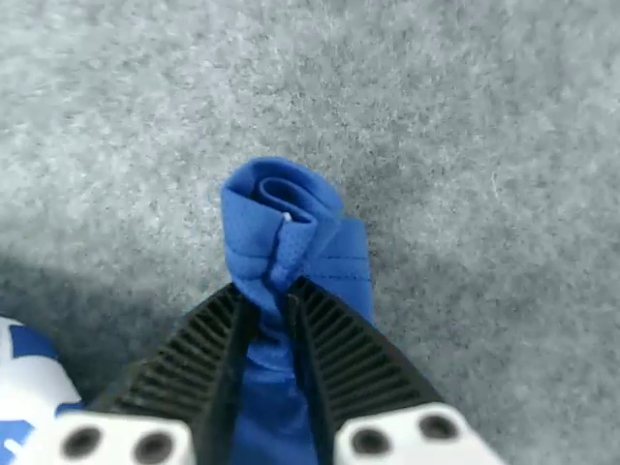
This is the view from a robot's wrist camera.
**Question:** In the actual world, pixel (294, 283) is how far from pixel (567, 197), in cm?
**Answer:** ~9.0 cm

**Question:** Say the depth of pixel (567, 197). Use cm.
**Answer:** ~13.9 cm

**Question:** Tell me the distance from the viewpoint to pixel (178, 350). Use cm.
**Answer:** ~9.9 cm

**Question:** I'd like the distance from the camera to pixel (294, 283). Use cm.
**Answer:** ~12.7 cm

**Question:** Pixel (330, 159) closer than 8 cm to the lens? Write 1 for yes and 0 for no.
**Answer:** 0

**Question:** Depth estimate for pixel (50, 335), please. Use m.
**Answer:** ~0.162 m

